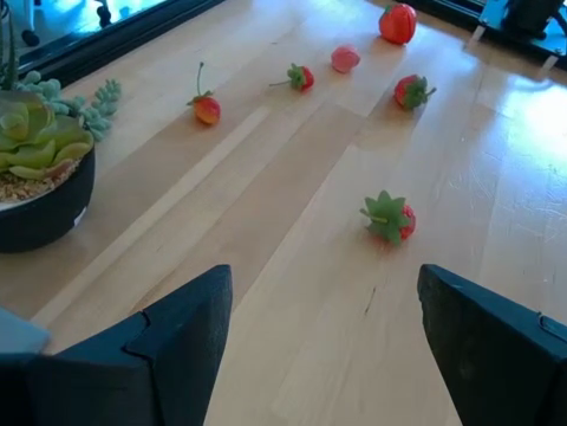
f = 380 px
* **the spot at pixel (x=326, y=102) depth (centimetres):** 40.1
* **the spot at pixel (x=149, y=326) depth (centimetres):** 7.1
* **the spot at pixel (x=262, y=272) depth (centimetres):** 26.3
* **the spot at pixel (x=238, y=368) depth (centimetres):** 22.0
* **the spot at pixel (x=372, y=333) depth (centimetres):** 25.0
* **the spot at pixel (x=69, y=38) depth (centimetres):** 35.9
